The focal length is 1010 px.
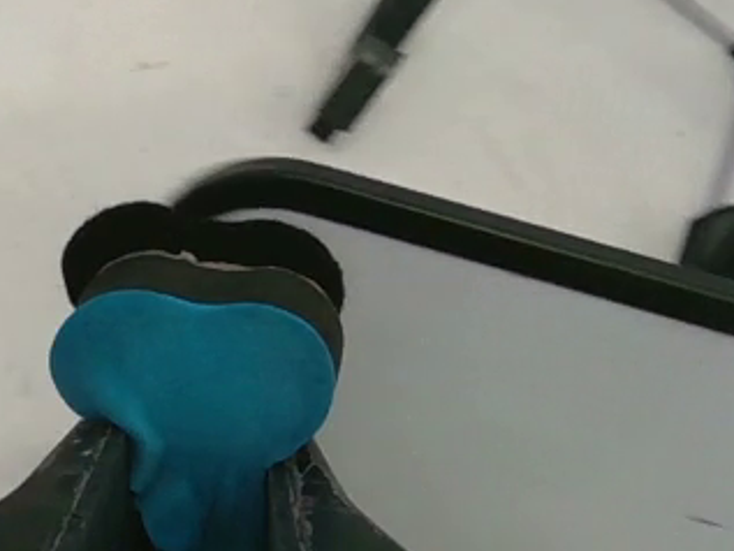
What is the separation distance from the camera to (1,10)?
1.014ft

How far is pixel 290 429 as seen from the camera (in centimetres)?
12.5

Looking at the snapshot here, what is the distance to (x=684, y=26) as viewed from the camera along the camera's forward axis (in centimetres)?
45.3

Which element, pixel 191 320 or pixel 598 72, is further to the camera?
pixel 598 72

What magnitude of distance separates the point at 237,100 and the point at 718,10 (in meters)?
0.24

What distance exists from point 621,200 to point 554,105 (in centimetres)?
4.5

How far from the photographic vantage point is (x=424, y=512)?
165 millimetres

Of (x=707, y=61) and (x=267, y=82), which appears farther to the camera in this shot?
(x=707, y=61)

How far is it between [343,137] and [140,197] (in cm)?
7.9

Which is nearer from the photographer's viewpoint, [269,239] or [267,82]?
[269,239]

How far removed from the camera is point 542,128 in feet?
1.30

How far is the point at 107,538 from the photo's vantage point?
0.11 metres

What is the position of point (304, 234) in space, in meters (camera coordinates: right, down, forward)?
(-0.009, -0.005, 0.138)

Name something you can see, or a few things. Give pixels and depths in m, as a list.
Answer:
- small blue eraser [197, 380]: 0.122 m

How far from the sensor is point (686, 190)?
42.0 centimetres

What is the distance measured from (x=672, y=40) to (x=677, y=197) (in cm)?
7.5

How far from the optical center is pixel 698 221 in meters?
0.41

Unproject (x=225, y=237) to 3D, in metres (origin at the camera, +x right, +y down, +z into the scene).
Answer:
(-0.019, -0.005, 0.134)
